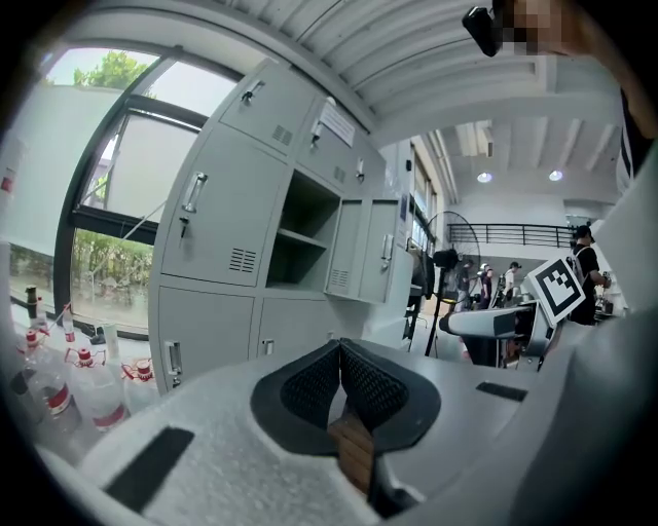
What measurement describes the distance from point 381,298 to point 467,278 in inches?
166.24

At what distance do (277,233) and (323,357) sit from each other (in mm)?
524

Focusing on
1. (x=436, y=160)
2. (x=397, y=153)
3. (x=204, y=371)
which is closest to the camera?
(x=204, y=371)

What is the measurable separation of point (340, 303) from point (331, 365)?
0.612 metres

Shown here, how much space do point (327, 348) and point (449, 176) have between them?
642.9 centimetres

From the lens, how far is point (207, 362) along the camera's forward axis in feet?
1.081

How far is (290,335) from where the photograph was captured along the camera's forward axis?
0.523 meters

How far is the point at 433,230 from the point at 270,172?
5020 millimetres

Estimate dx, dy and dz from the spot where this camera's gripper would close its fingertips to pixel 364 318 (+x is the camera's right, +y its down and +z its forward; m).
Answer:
(0.167, 0.259, 0.716)

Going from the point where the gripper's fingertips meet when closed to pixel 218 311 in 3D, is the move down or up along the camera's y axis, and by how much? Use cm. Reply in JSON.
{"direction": "down", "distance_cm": 8.2}

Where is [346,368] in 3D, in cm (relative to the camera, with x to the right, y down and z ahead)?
(1.0, 7.3, 9.4)

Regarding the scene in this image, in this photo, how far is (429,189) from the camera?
450.2 cm

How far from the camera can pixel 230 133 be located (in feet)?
1.074

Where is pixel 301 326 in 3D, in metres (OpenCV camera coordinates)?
(-0.118, 0.239, 0.555)

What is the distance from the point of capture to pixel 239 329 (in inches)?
15.78

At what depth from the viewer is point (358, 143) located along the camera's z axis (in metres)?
0.712

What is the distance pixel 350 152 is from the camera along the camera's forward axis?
2.205ft

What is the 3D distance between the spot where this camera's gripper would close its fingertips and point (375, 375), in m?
0.044

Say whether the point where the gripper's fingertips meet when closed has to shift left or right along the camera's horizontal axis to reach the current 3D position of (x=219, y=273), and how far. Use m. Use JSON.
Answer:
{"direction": "left", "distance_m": 0.313}

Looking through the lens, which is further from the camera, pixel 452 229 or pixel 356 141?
pixel 452 229

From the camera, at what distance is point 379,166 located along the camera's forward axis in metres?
0.865

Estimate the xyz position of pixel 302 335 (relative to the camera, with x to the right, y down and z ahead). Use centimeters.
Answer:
(-11.6, 28.0, 56.0)

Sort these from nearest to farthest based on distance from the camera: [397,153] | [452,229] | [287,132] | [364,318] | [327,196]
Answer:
1. [287,132]
2. [327,196]
3. [364,318]
4. [397,153]
5. [452,229]

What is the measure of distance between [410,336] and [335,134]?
2010 mm

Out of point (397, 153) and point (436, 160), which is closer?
point (397, 153)

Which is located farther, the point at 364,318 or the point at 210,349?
the point at 364,318

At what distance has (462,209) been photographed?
4.774 metres
